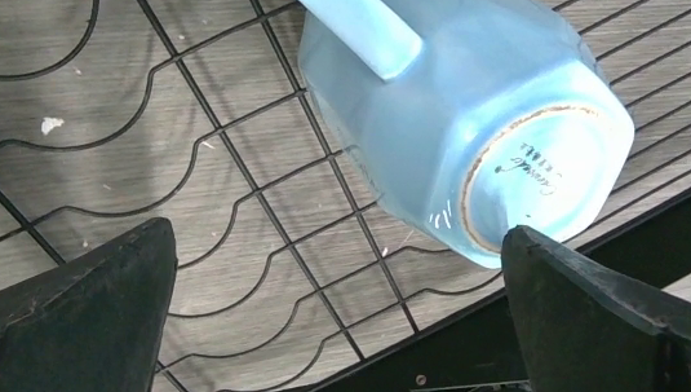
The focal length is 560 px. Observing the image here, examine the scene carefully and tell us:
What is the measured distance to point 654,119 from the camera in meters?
0.328

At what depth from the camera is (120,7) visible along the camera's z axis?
8.74 inches

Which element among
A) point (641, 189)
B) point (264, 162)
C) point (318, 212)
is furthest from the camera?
point (641, 189)

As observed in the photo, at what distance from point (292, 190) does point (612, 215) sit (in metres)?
0.207

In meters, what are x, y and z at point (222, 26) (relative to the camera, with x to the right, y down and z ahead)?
(-0.053, -0.073, 0.237)

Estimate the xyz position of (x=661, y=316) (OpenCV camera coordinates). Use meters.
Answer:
(0.047, 0.018, 0.083)

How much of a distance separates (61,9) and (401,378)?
249 millimetres

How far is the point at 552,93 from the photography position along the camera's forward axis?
0.438ft

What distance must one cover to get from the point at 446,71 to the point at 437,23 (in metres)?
0.018

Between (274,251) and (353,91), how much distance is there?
16.0 centimetres

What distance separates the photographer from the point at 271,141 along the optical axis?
0.272 meters

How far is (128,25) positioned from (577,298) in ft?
0.663

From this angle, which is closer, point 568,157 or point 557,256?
point 557,256

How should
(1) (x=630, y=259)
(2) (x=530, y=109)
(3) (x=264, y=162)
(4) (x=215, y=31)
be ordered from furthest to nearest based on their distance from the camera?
(1) (x=630, y=259) > (3) (x=264, y=162) > (4) (x=215, y=31) > (2) (x=530, y=109)

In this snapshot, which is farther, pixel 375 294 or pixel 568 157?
pixel 375 294

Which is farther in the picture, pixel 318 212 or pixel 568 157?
pixel 318 212

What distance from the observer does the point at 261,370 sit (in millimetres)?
350

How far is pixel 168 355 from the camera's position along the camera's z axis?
0.322 m

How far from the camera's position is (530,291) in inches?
4.98

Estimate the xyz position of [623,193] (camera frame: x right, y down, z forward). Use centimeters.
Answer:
(17.5, -0.2, 35.1)

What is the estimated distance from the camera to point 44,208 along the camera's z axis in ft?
0.845

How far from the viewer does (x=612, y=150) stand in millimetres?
147

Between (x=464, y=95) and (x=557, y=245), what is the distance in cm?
4.2
